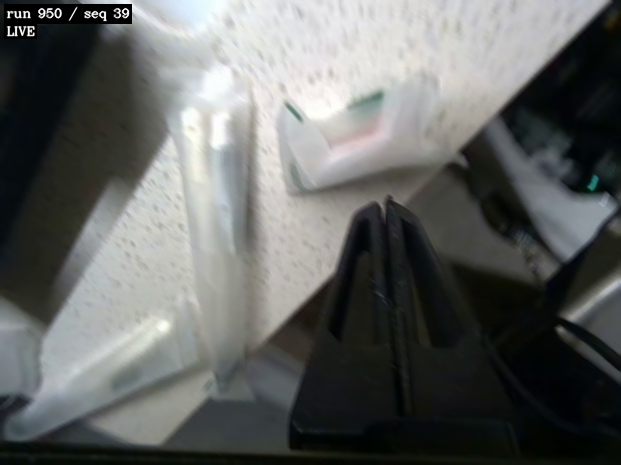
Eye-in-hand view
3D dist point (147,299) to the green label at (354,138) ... 18 cm
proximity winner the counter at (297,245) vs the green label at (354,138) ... The green label
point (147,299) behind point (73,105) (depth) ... 6 cm
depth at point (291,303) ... 27 cm
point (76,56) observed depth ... 20 cm
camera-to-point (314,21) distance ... 19 cm
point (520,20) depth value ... 18 cm
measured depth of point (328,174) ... 18 cm
